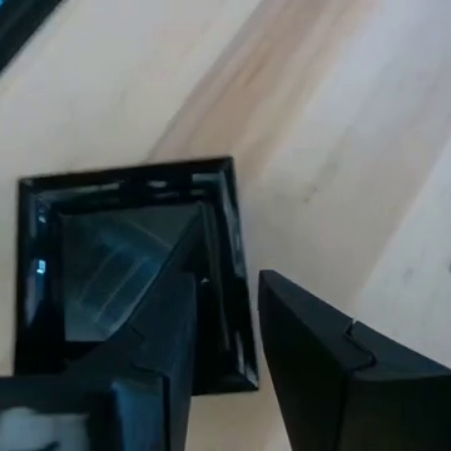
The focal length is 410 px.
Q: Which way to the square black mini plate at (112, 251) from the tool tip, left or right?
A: Left
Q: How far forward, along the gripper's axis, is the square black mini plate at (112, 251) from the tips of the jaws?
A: 1.1 cm
